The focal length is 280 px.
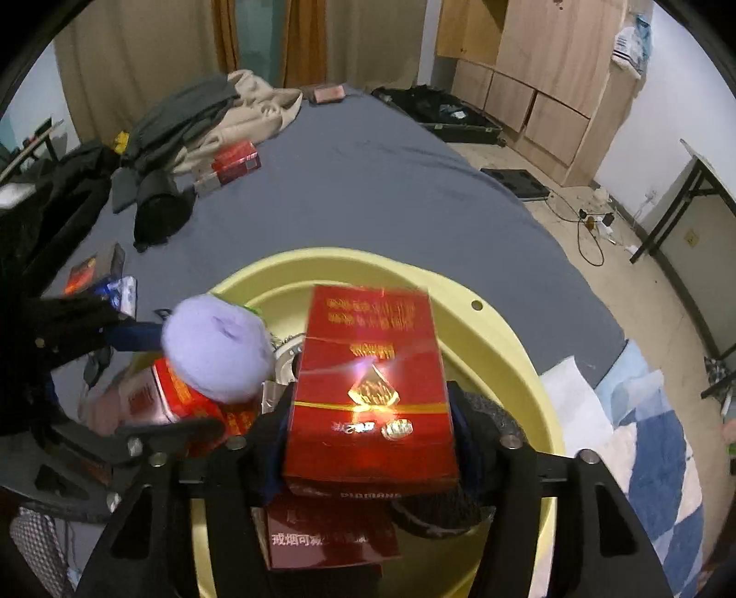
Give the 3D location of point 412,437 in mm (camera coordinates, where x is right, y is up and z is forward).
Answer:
(15, -41, 91)

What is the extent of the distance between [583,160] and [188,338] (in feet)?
5.737

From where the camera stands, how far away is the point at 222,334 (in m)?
0.135

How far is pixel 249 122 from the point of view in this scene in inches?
11.96

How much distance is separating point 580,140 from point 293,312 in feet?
5.133

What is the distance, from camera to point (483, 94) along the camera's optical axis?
4.110 ft

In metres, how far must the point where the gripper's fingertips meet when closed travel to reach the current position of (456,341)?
0.071

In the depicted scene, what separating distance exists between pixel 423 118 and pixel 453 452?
1.523 meters

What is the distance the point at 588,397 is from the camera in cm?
17.1

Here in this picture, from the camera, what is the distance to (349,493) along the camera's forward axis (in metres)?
0.087

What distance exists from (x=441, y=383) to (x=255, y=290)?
0.147 metres

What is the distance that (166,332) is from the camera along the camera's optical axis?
12.9 centimetres

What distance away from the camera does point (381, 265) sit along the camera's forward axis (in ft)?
0.644

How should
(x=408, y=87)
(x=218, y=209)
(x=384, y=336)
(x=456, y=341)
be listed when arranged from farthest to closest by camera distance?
(x=408, y=87) > (x=218, y=209) > (x=456, y=341) > (x=384, y=336)

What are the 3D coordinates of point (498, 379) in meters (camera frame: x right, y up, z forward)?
(0.078, -0.038, 0.158)

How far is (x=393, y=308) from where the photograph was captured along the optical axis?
130mm

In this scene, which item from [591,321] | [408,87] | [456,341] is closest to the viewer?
[456,341]

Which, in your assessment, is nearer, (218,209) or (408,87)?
(218,209)

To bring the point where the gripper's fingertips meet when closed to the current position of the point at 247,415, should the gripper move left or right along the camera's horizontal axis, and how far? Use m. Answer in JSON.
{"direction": "left", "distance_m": 0.072}

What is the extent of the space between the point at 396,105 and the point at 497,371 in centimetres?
158.3

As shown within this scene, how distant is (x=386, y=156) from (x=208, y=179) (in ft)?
0.740

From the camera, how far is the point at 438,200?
0.916 feet

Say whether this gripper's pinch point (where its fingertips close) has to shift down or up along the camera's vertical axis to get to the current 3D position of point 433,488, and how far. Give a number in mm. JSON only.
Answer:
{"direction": "down", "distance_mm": 23}

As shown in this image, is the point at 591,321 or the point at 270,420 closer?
the point at 270,420

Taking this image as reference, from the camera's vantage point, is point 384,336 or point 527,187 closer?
point 384,336

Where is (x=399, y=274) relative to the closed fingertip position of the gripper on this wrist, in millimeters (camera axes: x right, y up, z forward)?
(19, 66, 65)

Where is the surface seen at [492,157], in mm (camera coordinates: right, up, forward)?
(639, 834, 1214)
